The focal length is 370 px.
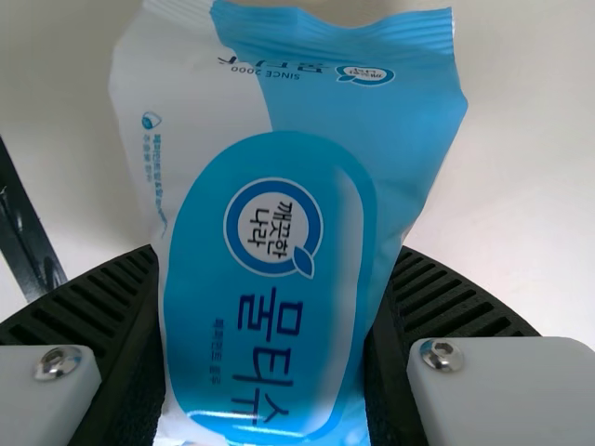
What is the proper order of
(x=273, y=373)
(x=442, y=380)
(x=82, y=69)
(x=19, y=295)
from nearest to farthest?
(x=442, y=380) → (x=273, y=373) → (x=82, y=69) → (x=19, y=295)

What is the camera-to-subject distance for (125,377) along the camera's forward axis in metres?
0.07

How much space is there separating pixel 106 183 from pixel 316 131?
0.09 metres

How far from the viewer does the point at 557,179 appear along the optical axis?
0.13 meters

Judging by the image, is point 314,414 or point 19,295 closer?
point 314,414

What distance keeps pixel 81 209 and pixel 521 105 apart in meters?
0.16

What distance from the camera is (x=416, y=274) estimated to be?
93 millimetres

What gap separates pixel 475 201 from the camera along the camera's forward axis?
135 millimetres

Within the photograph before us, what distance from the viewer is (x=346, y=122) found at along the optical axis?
2.89 inches

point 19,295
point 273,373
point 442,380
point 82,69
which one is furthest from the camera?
point 19,295

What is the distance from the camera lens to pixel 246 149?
0.07 m

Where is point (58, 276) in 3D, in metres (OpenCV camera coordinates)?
(-0.093, 0.021, 0.139)

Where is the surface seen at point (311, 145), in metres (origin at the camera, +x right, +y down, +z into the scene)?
(0.003, -0.015, 0.073)

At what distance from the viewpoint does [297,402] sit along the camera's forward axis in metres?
0.08

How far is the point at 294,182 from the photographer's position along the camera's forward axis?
74 mm

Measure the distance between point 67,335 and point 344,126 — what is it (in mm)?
70

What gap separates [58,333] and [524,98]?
0.15 m

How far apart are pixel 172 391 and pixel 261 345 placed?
0.02m

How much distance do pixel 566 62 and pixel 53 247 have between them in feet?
0.63

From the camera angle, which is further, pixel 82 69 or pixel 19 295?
pixel 19 295

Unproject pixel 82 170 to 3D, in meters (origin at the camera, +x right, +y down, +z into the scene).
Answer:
(-0.075, -0.018, 0.126)

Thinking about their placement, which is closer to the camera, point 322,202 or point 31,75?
point 322,202

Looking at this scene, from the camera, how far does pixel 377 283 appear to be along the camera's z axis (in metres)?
0.08
